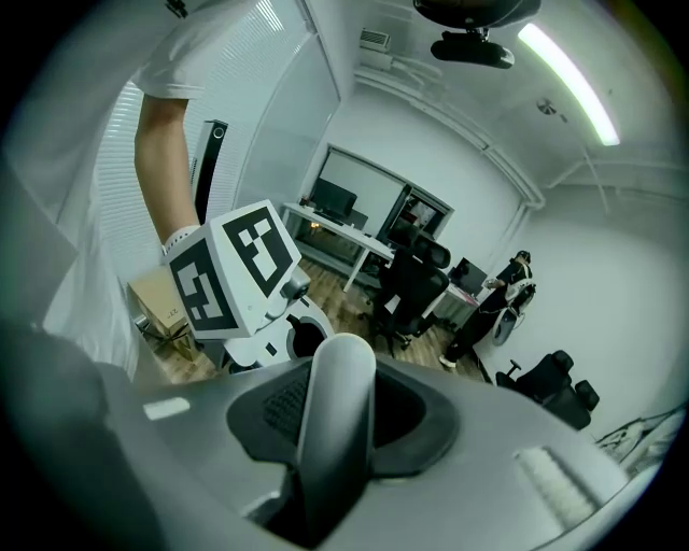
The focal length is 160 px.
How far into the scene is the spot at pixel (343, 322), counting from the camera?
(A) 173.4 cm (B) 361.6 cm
(A) 173.4 cm

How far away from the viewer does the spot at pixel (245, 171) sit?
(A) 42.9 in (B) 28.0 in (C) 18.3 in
(A) 42.9 in

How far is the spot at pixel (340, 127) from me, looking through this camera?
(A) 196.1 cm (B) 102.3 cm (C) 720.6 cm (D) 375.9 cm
(A) 196.1 cm

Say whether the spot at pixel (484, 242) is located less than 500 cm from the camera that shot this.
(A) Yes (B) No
(A) Yes

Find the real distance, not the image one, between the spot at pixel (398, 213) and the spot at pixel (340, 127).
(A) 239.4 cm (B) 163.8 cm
(B) 163.8 cm

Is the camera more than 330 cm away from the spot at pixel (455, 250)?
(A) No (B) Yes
(A) No

